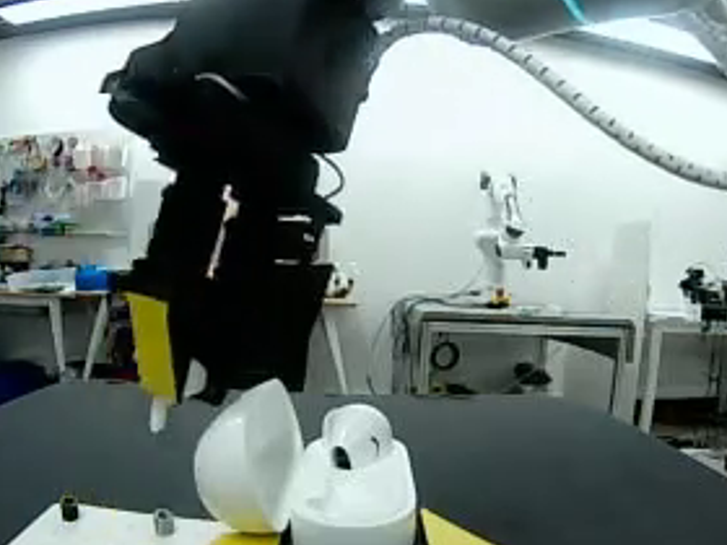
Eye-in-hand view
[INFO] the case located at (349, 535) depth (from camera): 10 centimeters
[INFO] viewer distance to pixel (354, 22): 22 centimeters
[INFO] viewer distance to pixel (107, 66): 308 centimeters
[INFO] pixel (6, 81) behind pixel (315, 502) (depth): 296 centimeters
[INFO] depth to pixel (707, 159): 316 centimeters
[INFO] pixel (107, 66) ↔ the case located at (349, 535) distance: 368 centimeters
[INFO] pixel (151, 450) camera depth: 42 centimeters
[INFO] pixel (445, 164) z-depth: 310 centimeters
